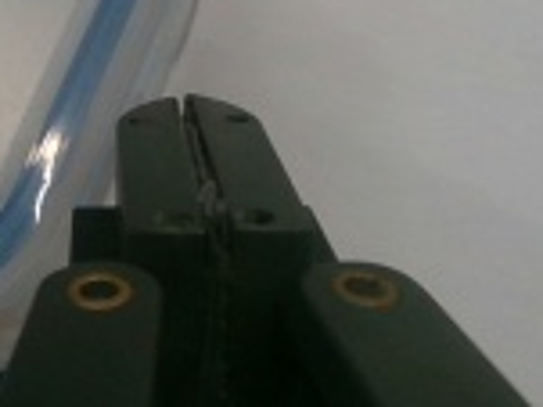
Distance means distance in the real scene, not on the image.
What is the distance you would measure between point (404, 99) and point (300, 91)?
0.02m

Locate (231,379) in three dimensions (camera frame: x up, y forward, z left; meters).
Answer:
(-0.017, 0.081, 0.004)

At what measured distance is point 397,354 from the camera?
0.218ft

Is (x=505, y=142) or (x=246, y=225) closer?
(x=246, y=225)

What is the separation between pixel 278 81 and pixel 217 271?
0.338 feet

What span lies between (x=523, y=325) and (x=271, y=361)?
0.316 ft

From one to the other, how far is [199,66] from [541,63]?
7.6 centimetres

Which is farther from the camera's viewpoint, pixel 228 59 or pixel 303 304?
pixel 228 59

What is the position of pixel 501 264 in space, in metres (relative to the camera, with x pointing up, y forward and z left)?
(-0.011, 0.169, -0.044)

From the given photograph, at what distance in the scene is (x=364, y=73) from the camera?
0.18 m

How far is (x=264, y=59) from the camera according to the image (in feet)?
0.58

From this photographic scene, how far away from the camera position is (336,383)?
0.218 ft

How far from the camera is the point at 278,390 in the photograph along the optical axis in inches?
3.23

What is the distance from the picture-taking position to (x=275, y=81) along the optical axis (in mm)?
177

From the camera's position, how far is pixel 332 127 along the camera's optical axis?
0.572 ft

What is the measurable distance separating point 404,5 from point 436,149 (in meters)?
0.04

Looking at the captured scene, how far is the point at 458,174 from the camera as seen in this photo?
174 millimetres

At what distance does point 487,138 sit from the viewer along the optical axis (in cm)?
17.8

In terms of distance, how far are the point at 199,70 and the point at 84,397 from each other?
12.5cm

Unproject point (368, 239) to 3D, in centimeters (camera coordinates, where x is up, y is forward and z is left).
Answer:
(-0.7, 16.7, -1.9)
